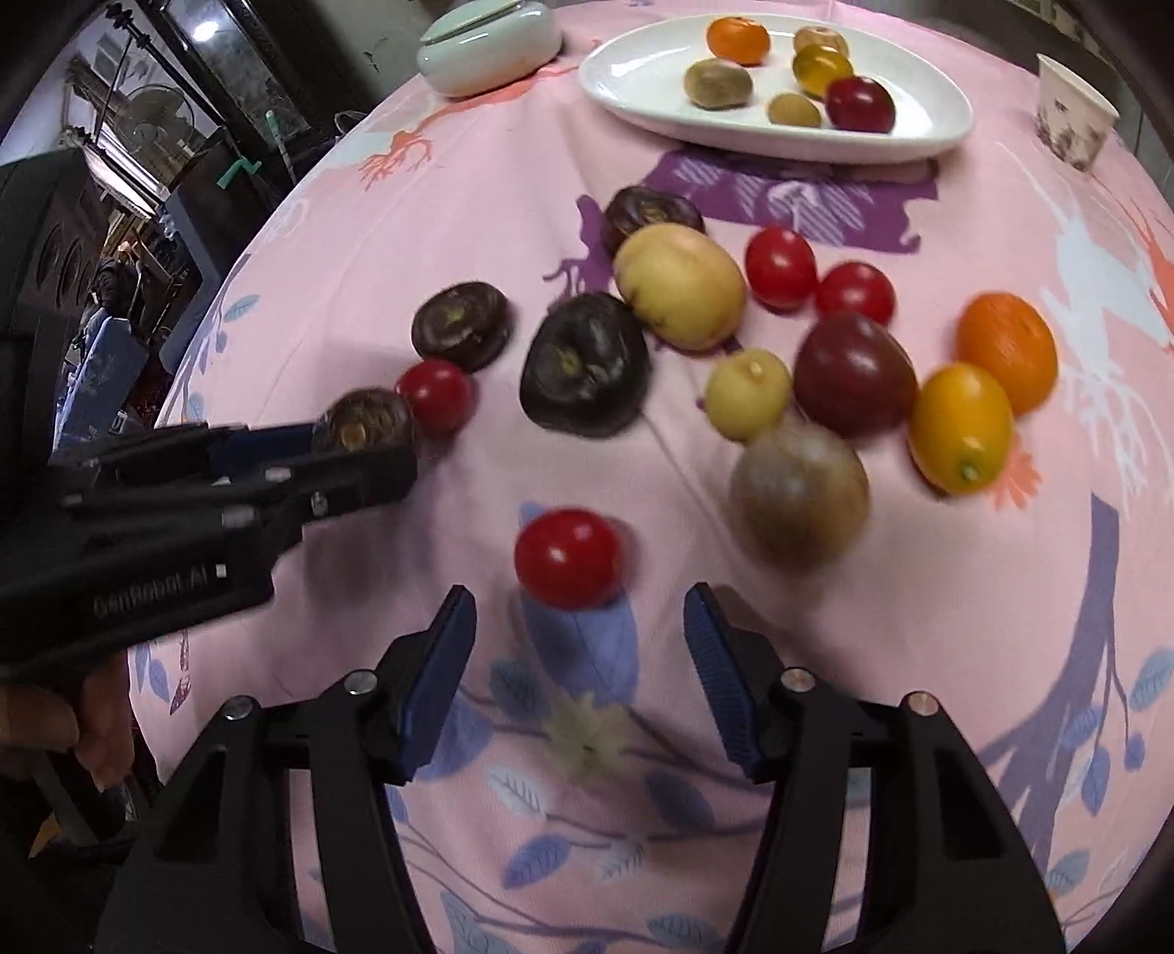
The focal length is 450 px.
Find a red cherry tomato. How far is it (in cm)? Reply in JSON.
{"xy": [566, 557], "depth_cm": 12.0}
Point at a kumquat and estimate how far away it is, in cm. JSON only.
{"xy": [960, 425], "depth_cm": 9.0}
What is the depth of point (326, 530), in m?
0.178
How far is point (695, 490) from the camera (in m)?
0.136
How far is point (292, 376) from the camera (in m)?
0.221
